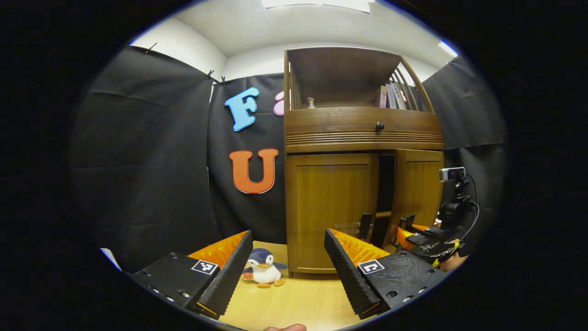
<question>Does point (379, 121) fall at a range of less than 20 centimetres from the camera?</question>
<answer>no</answer>
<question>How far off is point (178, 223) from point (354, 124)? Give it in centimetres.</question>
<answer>Close to 89.6 centimetres.</answer>
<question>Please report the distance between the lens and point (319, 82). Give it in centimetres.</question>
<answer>Estimated at 72.9 centimetres.</answer>
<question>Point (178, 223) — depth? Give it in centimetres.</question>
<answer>52.3 centimetres, roughly.</answer>
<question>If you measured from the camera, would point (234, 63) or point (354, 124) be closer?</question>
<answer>Point (354, 124) is closer.</answer>
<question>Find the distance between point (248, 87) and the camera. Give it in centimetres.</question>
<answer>88.2 centimetres.</answer>
